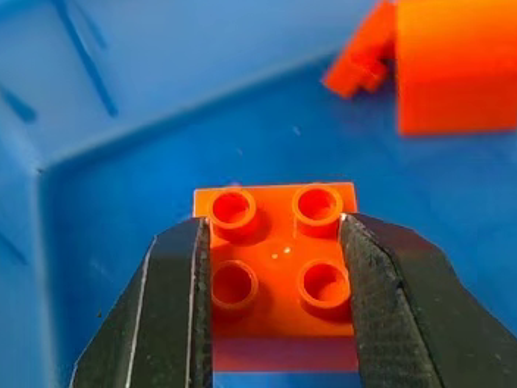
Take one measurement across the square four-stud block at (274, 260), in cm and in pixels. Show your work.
Actual size ≈ 3.4 cm
Endpoints: (274, 185), (274, 371)
Size in the image = 371 - 185 = 186 px
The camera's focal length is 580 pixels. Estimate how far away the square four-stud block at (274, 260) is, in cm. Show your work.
Distance from the camera = focal length · actual size / size in the image = 580 · 3.4 / 186 = 10.6 cm
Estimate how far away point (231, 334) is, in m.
0.096
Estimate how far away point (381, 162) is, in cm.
17.1
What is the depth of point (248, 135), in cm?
19.0
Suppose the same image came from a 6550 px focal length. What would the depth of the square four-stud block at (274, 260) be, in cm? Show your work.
Distance from the camera = focal length · actual size / size in the image = 6550 · 3.4 / 186 = 119.7 cm
